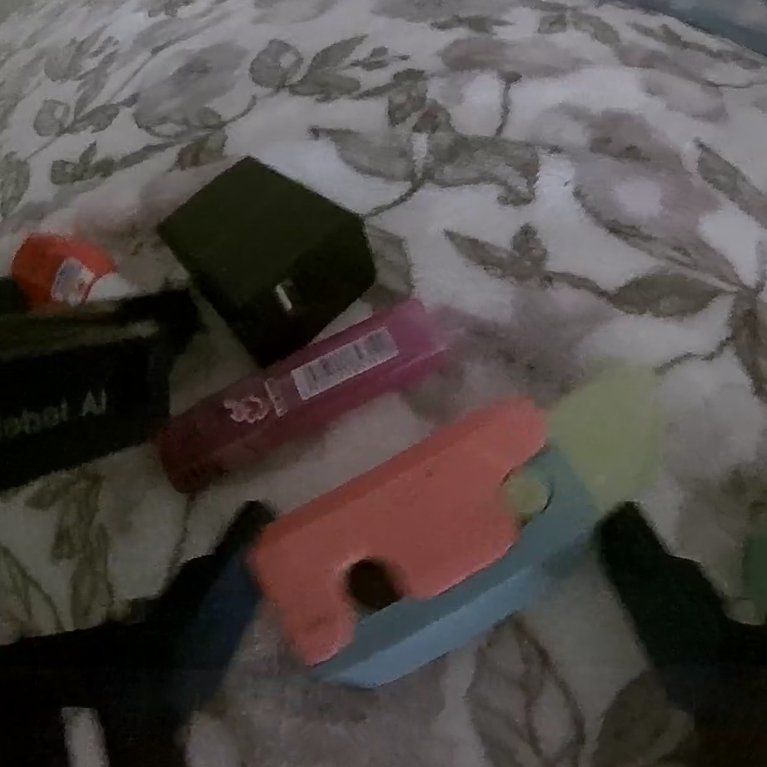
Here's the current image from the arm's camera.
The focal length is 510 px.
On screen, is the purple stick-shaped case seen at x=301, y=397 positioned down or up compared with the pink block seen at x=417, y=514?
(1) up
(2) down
1
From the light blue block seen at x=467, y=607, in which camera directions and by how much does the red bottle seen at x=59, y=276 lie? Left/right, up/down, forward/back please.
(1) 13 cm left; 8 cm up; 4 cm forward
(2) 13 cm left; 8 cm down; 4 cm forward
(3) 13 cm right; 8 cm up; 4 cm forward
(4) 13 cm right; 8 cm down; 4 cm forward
1
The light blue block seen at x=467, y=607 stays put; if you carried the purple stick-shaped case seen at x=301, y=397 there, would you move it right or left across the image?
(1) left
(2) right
2
